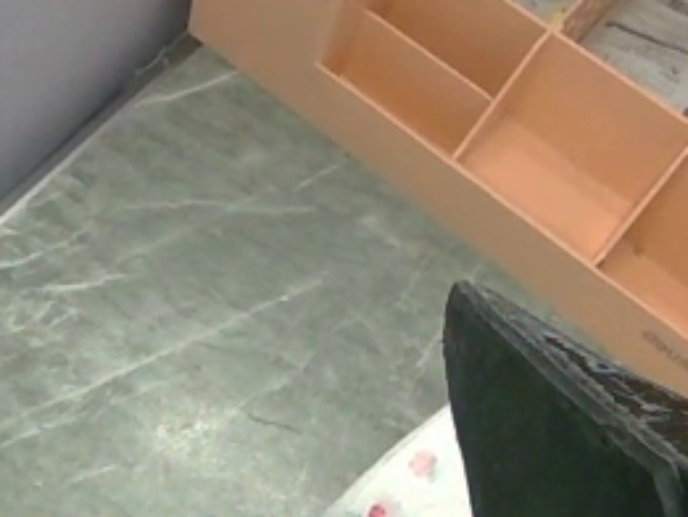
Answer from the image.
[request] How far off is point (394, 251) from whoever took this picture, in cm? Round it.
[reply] 51 cm
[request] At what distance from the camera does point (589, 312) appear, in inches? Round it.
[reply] 20 in
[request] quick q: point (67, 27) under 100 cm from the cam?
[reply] Yes
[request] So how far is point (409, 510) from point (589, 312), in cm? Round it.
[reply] 19 cm
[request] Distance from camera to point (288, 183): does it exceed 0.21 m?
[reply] Yes
